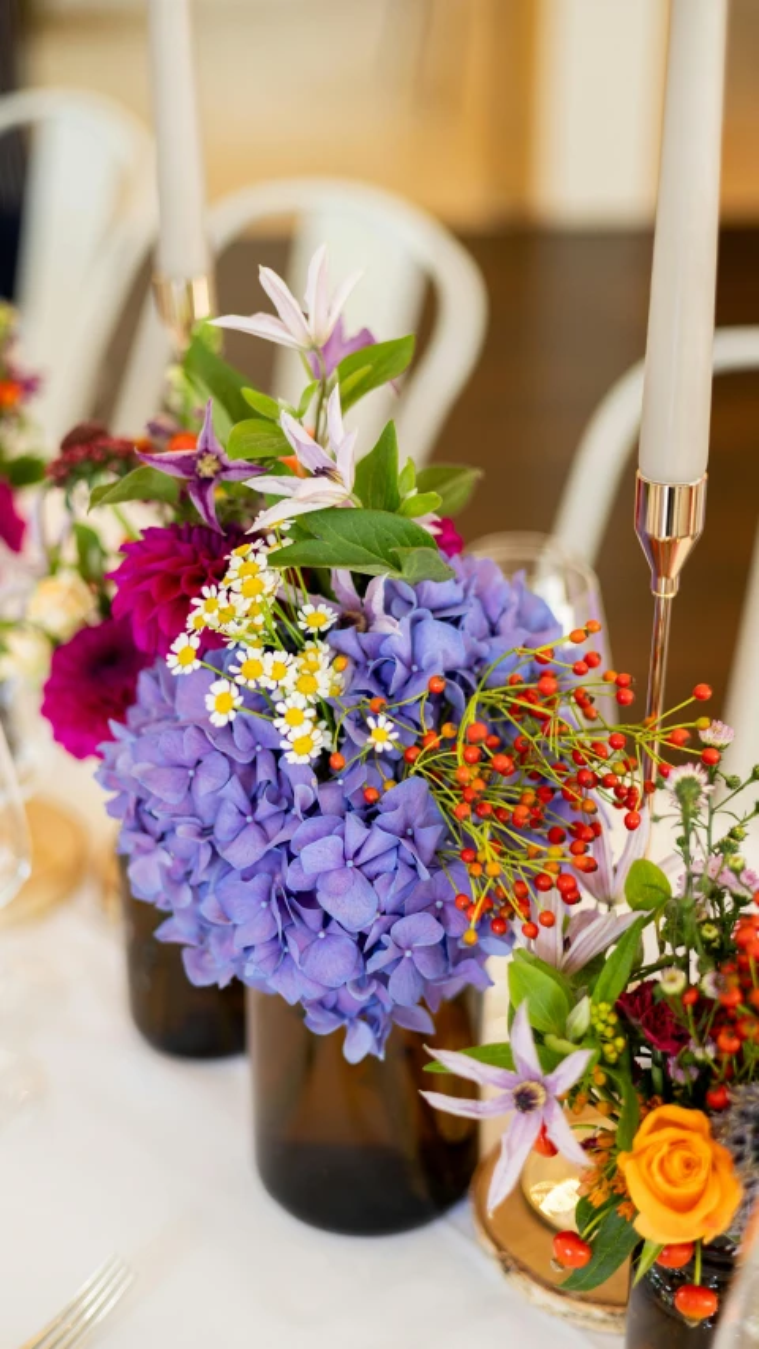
the wine glass at x=551, y=579 distance to camera: 100 centimeters
depth at the rose gold candle holder at x=668, y=562: 84 centimeters
camera depth of the purple hydrangea at x=312, y=834: 80 centimeters
more distant of pixel x=139, y=1126 / pixel x=225, y=679: Pixel x=139, y=1126
depth of pixel x=502, y=810: 80 centimeters
the vase at x=356, y=1123 range from camera: 89 centimeters
depth to pixel x=286, y=801: 81 centimeters
